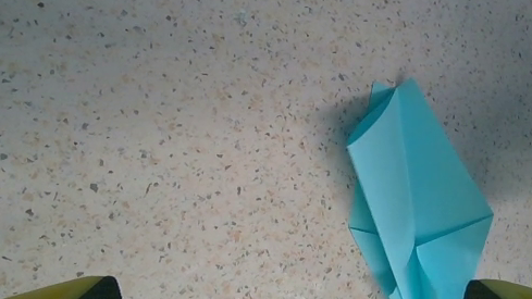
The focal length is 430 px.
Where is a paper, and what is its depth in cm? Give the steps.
Position in the image: (421, 215)
Opposite edges: (364, 257), (483, 196)
Span in pixels = sqrt((483 - 364)**2 + (257 - 196)**2) = 134 px
Physical span ~ 9.1 cm
Distance = focal length * physical span / span in pixels = 430 * 9.1 / 134 = 29.2 cm
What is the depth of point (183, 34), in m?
0.220
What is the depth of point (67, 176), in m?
0.192
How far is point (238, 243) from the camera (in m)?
0.231
